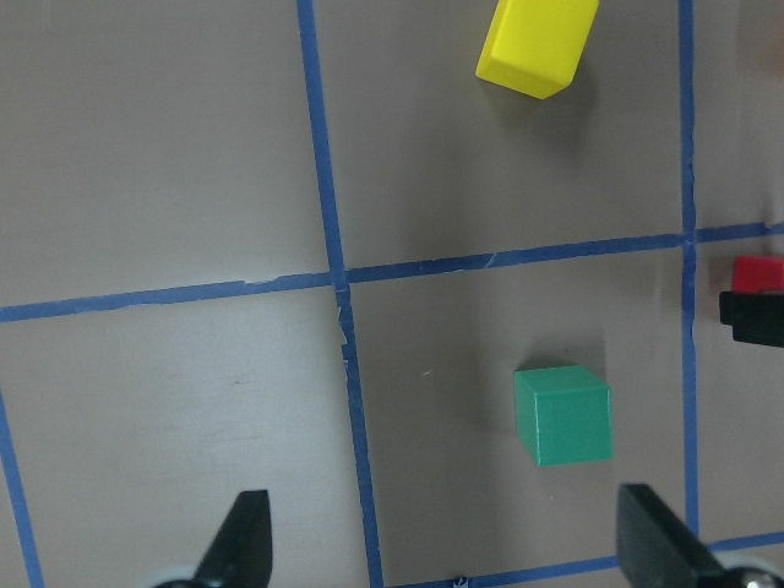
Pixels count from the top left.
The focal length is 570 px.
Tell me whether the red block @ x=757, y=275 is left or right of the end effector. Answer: Right
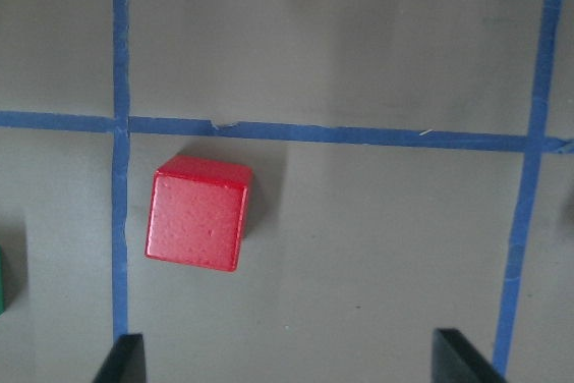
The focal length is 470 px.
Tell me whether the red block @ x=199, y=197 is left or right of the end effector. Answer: Left
